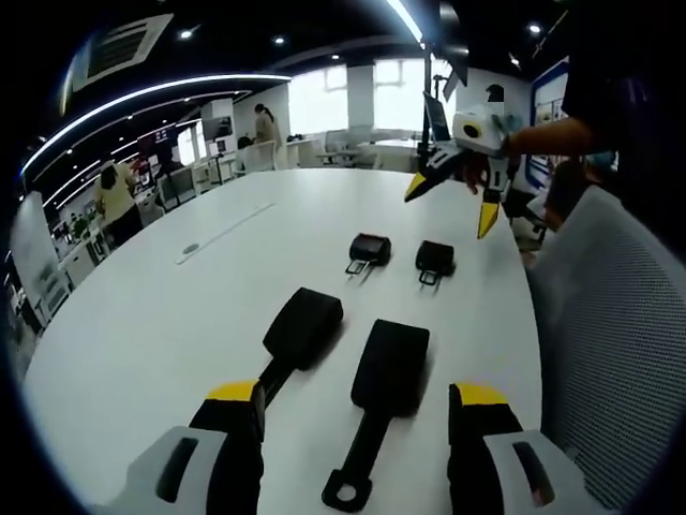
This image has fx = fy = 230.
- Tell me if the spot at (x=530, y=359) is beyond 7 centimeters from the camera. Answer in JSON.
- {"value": true}
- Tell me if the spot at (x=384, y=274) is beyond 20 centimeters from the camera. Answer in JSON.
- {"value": true}
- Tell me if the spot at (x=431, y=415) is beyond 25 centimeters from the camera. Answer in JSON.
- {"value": false}
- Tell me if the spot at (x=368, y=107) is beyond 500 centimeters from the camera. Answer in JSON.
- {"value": false}
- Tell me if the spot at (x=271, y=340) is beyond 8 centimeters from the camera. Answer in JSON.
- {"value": true}
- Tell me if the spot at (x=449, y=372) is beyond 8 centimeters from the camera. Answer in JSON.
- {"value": true}
